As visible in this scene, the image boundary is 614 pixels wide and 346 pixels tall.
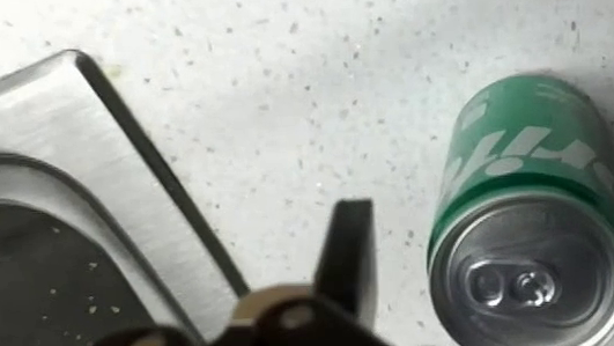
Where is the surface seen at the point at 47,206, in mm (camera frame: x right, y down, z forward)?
(-99, 13, 353)

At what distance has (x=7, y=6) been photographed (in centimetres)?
33.3

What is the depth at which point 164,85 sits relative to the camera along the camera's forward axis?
1.097 ft

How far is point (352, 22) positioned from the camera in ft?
1.011

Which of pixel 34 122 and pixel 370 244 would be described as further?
pixel 34 122

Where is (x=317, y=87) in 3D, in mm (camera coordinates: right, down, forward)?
(4, -32, 321)

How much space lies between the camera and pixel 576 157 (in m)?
0.231

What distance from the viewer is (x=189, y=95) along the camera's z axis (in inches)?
13.14

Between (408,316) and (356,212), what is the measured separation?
8.19 inches

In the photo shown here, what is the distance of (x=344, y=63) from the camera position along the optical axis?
0.315m

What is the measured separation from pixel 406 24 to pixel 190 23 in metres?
0.080

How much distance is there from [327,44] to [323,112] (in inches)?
1.06

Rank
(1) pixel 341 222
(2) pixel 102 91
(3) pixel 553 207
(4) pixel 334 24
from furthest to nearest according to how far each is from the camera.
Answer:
(2) pixel 102 91
(4) pixel 334 24
(3) pixel 553 207
(1) pixel 341 222

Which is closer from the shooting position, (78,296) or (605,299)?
(605,299)

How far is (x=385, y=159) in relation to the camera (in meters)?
0.326

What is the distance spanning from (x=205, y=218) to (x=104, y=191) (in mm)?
40

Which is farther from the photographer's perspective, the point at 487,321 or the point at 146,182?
the point at 146,182

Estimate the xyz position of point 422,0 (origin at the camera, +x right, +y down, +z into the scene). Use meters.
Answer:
(0.041, -0.062, 0.299)

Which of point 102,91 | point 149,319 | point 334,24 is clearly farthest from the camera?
point 149,319

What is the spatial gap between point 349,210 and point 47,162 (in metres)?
0.223

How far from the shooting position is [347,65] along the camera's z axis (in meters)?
0.315

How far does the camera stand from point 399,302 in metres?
0.347

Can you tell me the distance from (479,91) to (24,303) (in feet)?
1.045
